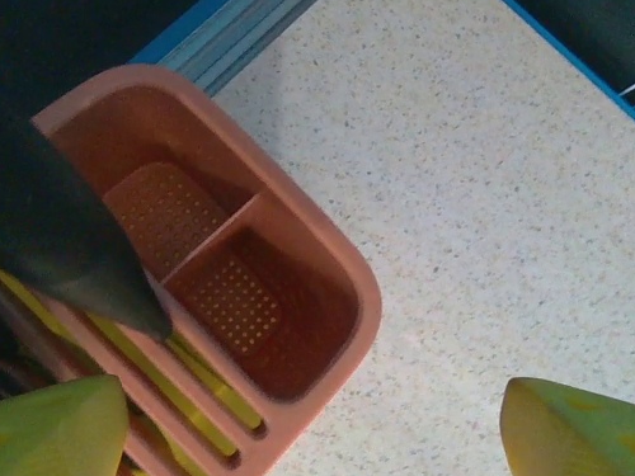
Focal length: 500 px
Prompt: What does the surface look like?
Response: Whitish with small dark speckles

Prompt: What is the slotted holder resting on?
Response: It is resting on a speckled, light-coloured surface.

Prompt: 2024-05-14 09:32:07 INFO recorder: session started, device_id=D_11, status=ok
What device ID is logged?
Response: D_11

Prompt: How far off is the pinkish slotted holder at [346, 267] from whoever took this picture?
Response: 6.6 in

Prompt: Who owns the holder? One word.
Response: Unknown

